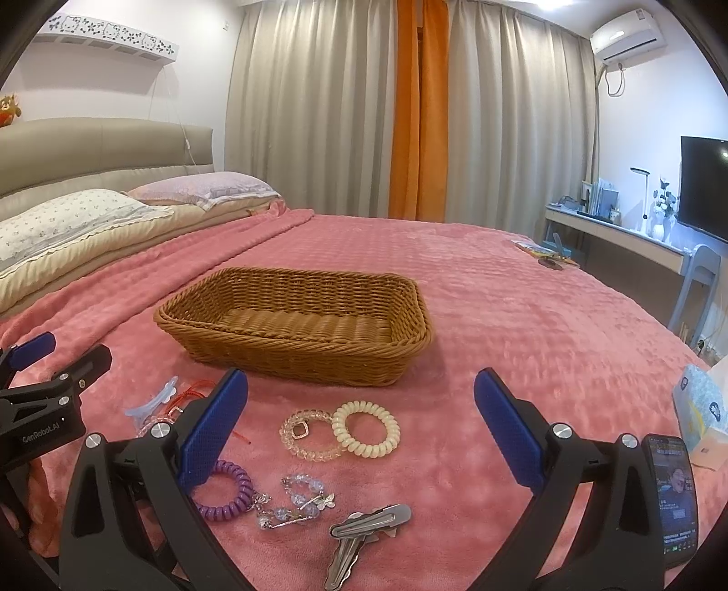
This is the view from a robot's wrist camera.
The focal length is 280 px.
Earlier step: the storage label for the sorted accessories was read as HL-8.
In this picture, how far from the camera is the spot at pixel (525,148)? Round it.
Around 1.7 m.
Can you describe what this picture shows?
A bedroom seen past dark gripper jaws with blue pads, with hair ties, bracelets, silver clips and a woven basket laid out on a pink bedspread.
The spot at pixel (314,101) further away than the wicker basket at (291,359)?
Yes.
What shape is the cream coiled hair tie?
A round ring
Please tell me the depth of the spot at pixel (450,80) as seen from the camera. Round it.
Around 1.6 m.
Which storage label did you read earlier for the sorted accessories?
The storage label was HL-8.
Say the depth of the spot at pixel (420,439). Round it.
Around 0.2 m.
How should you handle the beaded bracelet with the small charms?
Pinch it gently and lift it slowly so the beads and charms don't snag or break.
